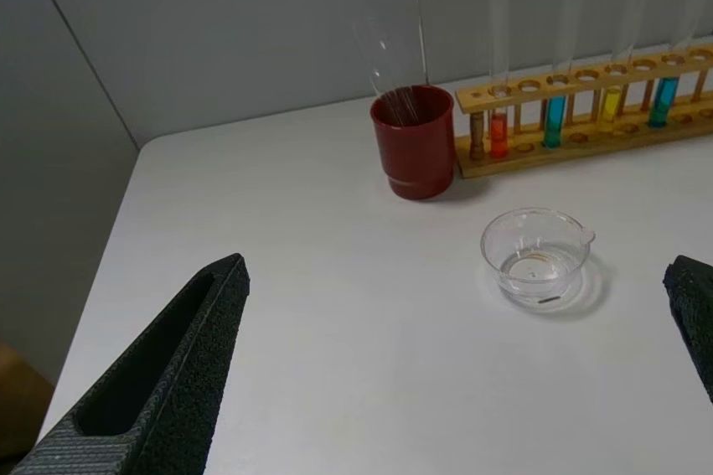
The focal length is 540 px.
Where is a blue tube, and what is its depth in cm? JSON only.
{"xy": [555, 113], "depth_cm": 54.4}
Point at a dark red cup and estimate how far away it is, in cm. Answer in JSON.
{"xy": [416, 149], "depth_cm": 50.4}
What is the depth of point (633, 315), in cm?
42.6
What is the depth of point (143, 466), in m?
0.075
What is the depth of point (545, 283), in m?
0.424
